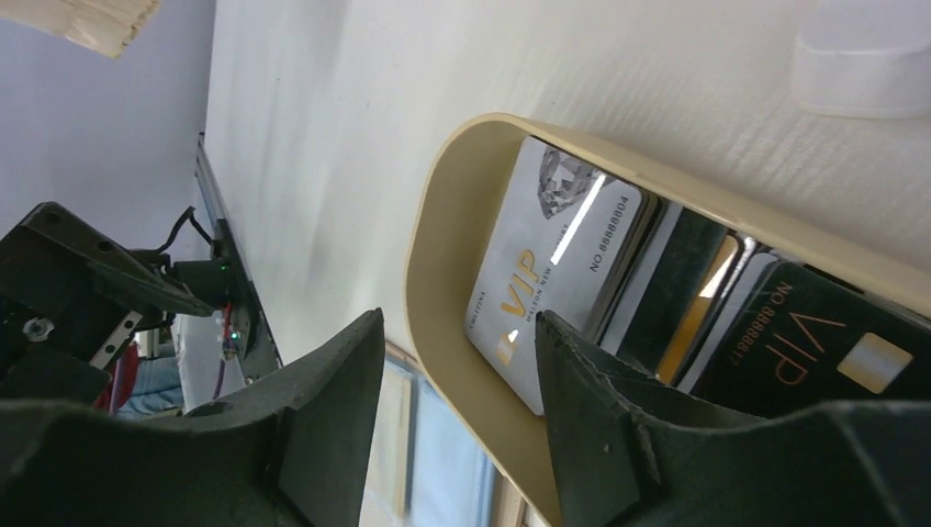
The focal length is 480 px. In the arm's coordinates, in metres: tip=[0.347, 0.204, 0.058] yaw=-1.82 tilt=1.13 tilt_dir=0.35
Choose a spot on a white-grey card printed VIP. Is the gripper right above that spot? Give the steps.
White-grey card printed VIP: at (567, 214)
Spot straight below the gripper: (563, 305)
Offset right in the image ≈ 0.016 m
Offset up in the image ≈ 0.033 m
Image right, in the arm's axes = (cos(yaw), sin(yaw)) = (cos(-1.82), sin(-1.82)) = (-0.247, -0.969)
Image up, in the arm's axes = (-sin(yaw), cos(yaw)) = (0.969, -0.247)
Move = offset right * image right + offset up * image up = 0.016 * (-0.247, -0.969) + 0.033 * (0.969, -0.247) = (0.028, -0.024) m
New position = tip + move = (0.347, 0.204) + (0.028, -0.024) = (0.375, 0.180) m
Length of the move = sqrt(0.028^2 + (-0.024)^2) = 0.037 m
Lined up (within 0.02 m)? 0.037 >= 0.02, so no
